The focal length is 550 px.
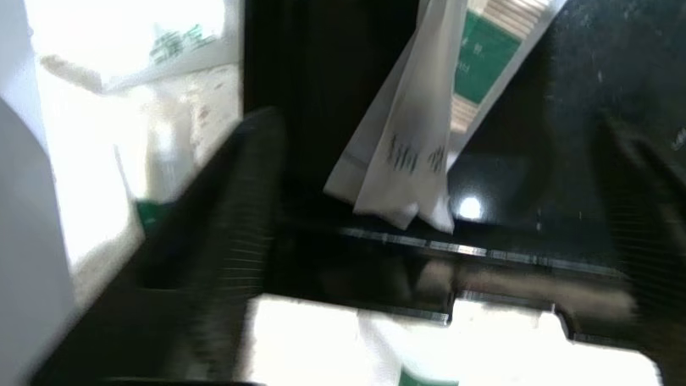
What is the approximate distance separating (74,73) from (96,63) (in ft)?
0.038

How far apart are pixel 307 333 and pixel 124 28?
0.533ft

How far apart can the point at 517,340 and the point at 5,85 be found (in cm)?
59.1

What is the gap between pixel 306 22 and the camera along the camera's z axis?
213 millimetres

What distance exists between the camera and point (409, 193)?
0.752ft

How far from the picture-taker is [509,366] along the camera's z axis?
24.6cm

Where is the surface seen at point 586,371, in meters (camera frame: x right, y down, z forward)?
(0.120, 0.088, 0.267)

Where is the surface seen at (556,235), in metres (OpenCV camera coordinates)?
(0.094, 0.019, 0.236)

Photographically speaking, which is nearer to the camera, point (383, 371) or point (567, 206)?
point (567, 206)

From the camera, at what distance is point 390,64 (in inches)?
8.48

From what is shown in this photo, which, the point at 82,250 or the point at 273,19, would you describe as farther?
the point at 82,250

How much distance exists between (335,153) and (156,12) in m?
0.088

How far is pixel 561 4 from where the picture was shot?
0.193 meters

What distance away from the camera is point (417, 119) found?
0.706 feet

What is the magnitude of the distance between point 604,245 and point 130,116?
20.7cm

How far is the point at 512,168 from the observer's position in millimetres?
228

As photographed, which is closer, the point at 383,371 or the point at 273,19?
the point at 273,19

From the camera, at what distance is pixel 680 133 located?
208 millimetres

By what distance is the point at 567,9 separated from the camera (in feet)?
0.645

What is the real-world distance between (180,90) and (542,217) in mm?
159

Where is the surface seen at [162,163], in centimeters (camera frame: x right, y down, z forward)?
(-7.4, -1.2, 23.7)
